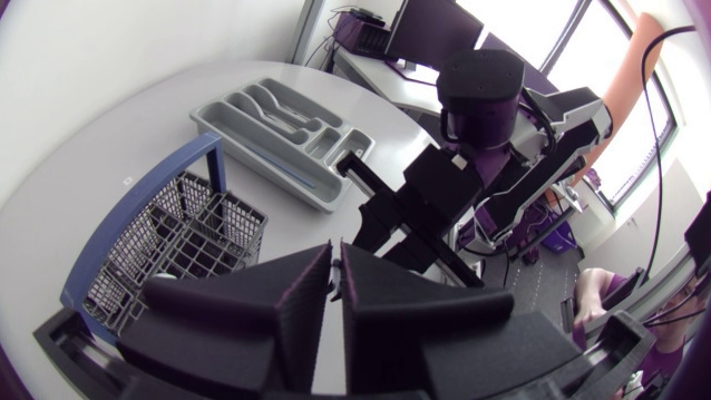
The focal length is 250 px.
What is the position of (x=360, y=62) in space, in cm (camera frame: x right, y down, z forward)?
(3.1, -69.9, 115.8)

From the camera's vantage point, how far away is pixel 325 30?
1.28 meters

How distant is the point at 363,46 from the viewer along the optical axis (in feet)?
3.89

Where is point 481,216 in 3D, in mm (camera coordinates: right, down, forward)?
(245, 36, 446)

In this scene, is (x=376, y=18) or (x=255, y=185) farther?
(x=376, y=18)

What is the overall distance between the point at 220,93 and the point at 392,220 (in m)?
0.64

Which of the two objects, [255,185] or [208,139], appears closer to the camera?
[208,139]

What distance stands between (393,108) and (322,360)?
33.63 inches

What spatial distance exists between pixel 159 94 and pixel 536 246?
8.977 ft

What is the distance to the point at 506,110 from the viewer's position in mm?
135

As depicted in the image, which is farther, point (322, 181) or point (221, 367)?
point (322, 181)

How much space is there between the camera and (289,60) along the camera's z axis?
872mm

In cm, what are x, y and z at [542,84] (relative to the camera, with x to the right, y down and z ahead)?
(143.1, -83.6, 137.3)

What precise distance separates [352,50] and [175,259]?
1.31m

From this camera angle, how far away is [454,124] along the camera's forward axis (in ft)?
0.54

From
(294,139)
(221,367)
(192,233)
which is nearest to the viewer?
(221,367)

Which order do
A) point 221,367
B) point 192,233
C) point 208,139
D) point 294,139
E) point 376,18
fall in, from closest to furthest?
point 221,367 < point 208,139 < point 192,233 < point 294,139 < point 376,18

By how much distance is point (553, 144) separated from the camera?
0.17 metres

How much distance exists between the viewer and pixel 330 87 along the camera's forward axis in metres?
0.83

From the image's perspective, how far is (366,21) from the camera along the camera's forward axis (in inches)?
43.64

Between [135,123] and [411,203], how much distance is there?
61.5cm

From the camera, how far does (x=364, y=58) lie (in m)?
1.25

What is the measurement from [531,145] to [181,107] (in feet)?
2.25
